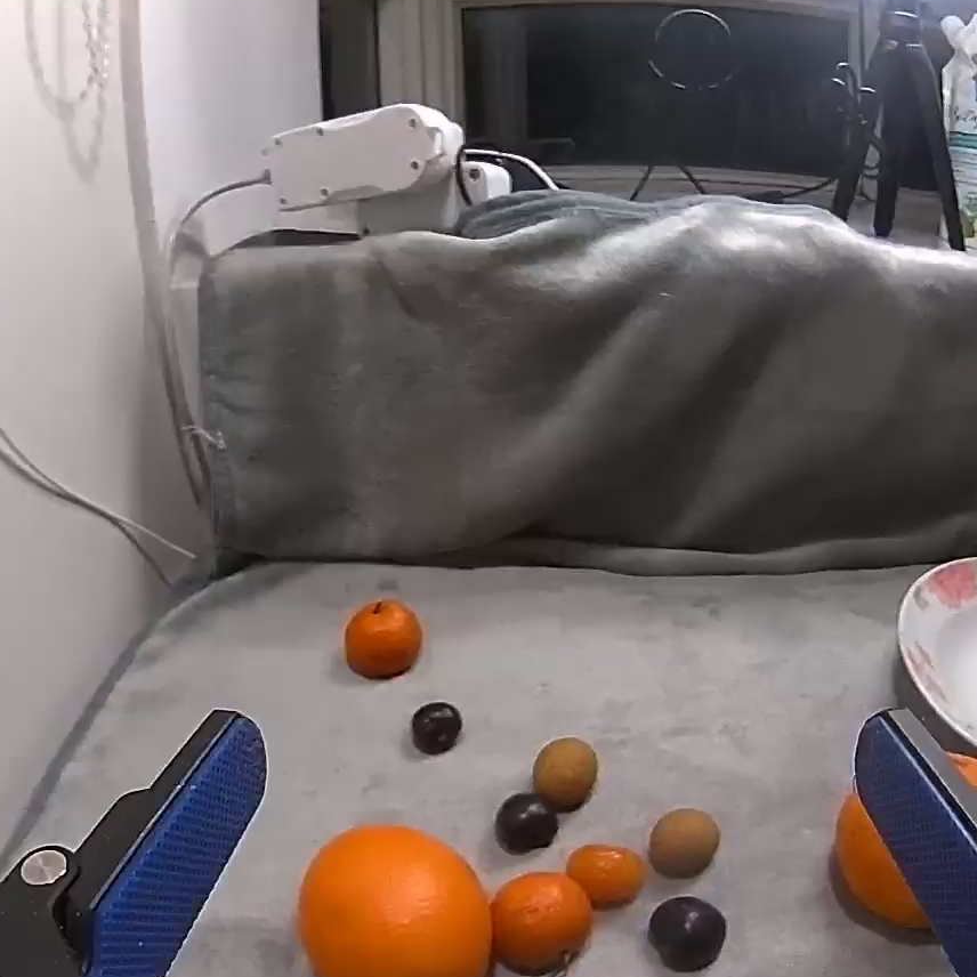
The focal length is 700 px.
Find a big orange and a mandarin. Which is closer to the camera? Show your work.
Big orange: at (394, 923), depth: about 17.8 cm
Mandarin: at (382, 640), depth: about 34.3 cm
Depths: 17.8 < 34.3
Closer: big orange
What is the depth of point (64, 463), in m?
0.313
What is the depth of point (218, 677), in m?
0.342
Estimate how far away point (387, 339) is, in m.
0.381
